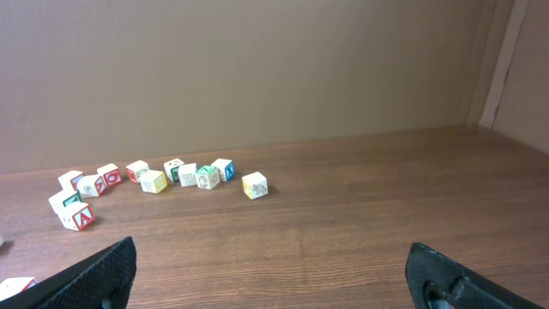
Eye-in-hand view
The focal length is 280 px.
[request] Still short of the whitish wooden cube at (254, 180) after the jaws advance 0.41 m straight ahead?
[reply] No
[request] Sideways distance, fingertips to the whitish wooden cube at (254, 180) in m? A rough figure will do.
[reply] From here, 0.03 m left.
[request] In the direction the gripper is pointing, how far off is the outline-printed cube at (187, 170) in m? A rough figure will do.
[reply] Approx. 0.37 m.
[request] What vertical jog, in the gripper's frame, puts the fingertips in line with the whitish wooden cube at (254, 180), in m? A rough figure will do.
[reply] The TCP, moving up or down in the gripper's own frame to center on the whitish wooden cube at (254, 180), needs to go 0.15 m down.
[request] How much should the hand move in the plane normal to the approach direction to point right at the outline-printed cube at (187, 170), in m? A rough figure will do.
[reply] The gripper should go 0.15 m left and 0.16 m down.
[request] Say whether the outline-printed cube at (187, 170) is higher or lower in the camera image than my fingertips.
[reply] The outline-printed cube at (187, 170) is higher in the camera image.
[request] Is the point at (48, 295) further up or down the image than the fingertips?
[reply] In the image, the point at (48, 295) appears further down.
